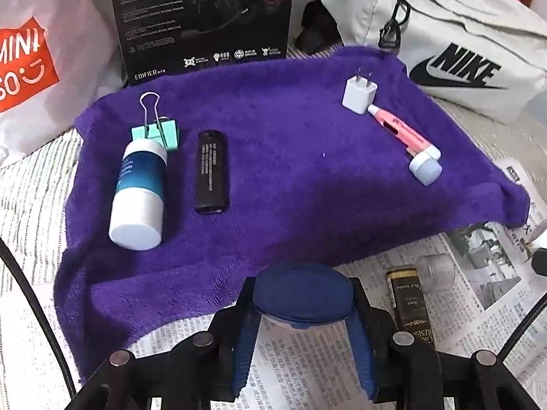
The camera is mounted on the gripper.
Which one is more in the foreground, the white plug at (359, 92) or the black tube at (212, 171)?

The black tube, I think.

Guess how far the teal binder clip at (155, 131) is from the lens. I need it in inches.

Roughly 8.2 inches from the viewpoint.

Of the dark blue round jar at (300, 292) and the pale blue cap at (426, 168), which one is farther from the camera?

The farther one is the pale blue cap.

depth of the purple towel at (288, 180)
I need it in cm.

21.3 centimetres, roughly.

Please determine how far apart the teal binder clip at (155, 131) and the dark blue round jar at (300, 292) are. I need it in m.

My estimate is 0.192 metres.

